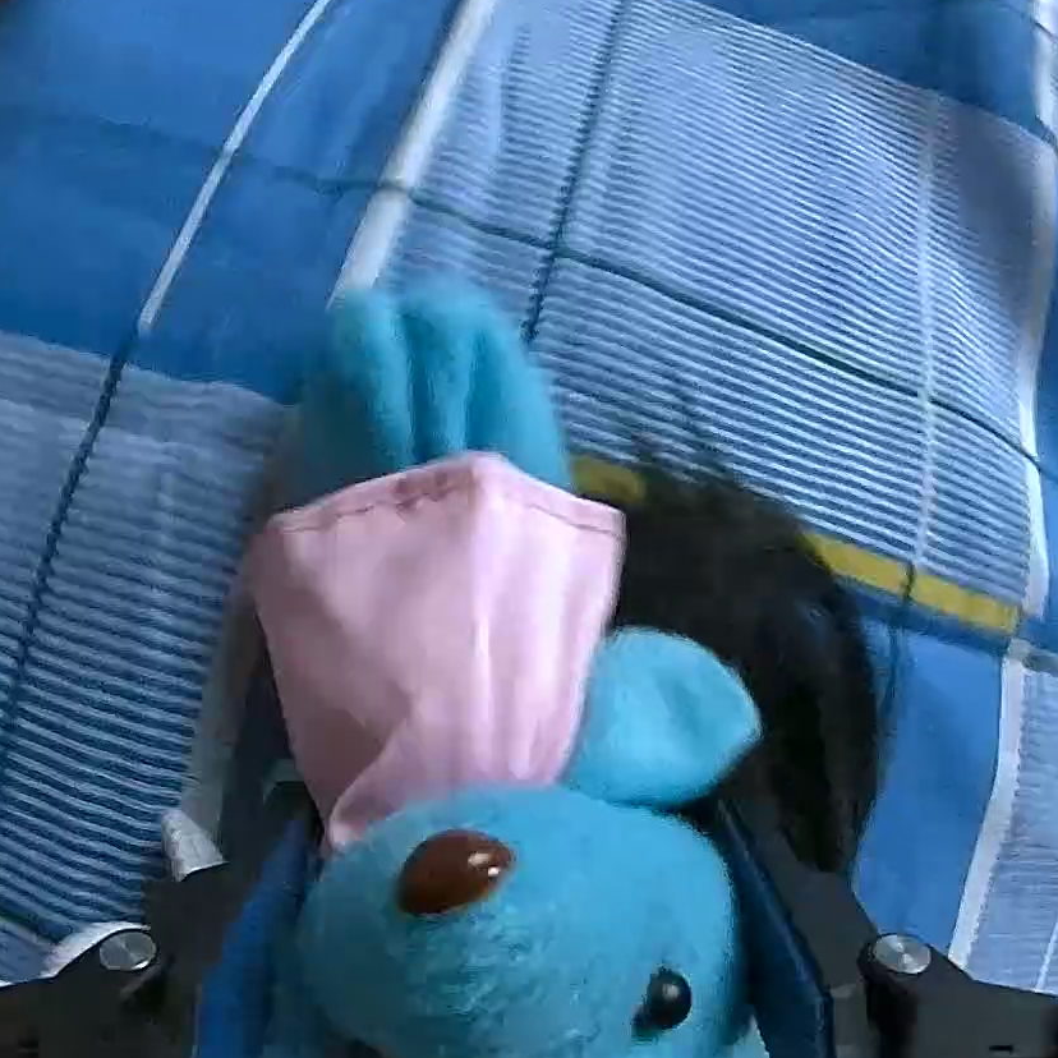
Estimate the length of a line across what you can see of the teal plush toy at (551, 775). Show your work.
Physical size ≈ 5.8 cm
Endpoints: (303, 774), (725, 776)
Apparent size = sqrt((725 - 303)^2 + (776 - 774)^2) = 422 px
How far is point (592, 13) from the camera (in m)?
0.170
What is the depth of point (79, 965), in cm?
7.0
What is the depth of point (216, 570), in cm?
13.6
